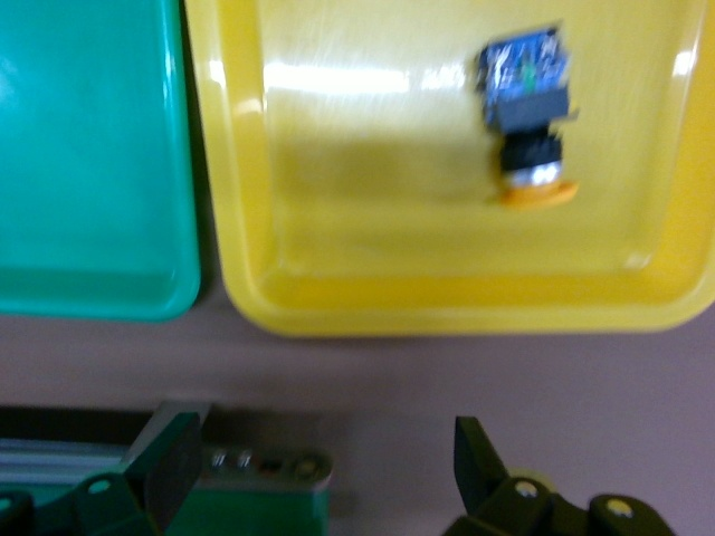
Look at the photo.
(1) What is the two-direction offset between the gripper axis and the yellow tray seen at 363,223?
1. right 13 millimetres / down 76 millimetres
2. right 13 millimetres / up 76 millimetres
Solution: 2.
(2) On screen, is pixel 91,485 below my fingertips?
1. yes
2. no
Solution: 1.
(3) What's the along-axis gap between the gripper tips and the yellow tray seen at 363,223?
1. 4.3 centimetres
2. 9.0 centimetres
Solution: 2.
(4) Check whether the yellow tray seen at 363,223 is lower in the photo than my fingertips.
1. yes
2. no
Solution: 2.
